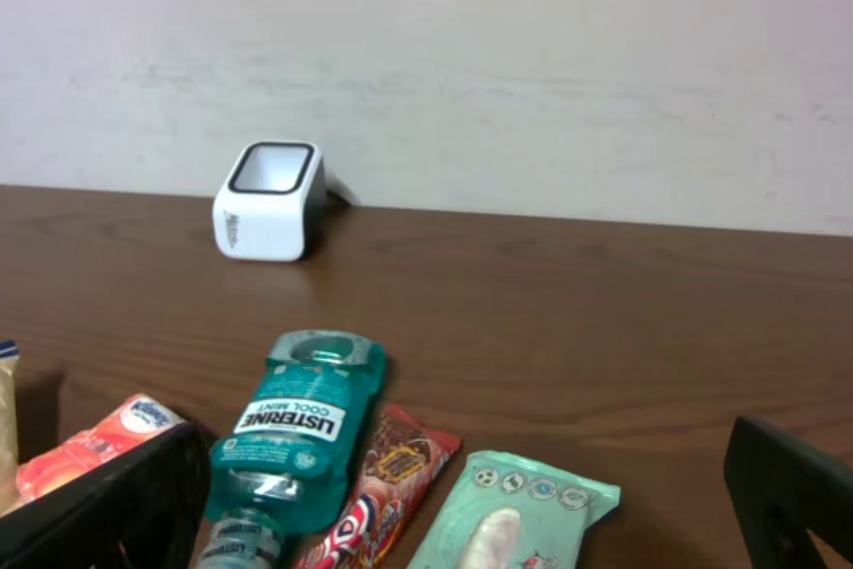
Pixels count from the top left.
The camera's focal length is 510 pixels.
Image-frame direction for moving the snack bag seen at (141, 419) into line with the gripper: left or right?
right
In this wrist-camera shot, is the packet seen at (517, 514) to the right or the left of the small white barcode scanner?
right
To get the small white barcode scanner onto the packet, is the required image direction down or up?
down
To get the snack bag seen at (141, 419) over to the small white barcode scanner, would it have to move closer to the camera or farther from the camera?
farther
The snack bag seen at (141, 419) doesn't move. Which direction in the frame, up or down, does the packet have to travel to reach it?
up
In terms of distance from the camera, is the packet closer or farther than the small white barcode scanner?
closer
